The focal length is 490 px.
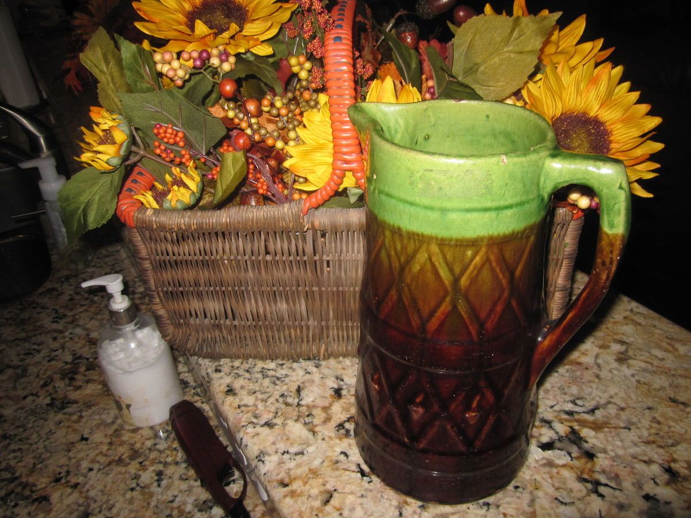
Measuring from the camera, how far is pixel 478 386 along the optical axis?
35 cm

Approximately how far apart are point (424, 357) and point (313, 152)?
0.21m

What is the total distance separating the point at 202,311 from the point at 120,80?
0.26 meters

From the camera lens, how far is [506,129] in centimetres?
34

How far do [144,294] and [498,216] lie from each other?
0.65m

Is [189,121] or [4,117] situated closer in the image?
[189,121]

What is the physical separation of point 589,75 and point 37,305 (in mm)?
807

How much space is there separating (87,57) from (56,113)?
102cm

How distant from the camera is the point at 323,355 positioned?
1.84 feet

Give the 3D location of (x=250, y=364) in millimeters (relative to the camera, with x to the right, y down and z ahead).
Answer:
(-110, 122, 564)

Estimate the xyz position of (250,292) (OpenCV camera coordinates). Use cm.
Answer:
(-10, 4, 53)

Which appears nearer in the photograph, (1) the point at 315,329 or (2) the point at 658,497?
(2) the point at 658,497

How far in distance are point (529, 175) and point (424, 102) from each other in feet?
0.33

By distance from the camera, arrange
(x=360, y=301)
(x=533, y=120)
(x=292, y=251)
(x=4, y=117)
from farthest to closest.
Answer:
(x=4, y=117)
(x=292, y=251)
(x=360, y=301)
(x=533, y=120)

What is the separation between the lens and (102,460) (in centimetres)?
52

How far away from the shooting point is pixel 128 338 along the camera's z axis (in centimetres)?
54

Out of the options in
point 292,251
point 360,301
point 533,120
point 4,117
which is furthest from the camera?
point 4,117

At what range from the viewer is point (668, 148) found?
1549mm

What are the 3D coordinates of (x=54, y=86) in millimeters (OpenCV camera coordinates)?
(-894, -530, 1503)

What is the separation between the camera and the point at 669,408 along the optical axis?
1.57ft

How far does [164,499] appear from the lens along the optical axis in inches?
19.1

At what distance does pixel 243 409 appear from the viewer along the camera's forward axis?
500 millimetres

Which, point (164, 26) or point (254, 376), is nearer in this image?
point (164, 26)
